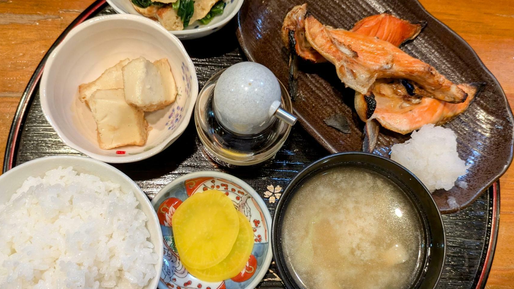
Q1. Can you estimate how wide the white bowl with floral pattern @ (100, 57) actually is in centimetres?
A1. 10.2

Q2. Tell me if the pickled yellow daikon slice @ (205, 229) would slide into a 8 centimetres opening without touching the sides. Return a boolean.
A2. True

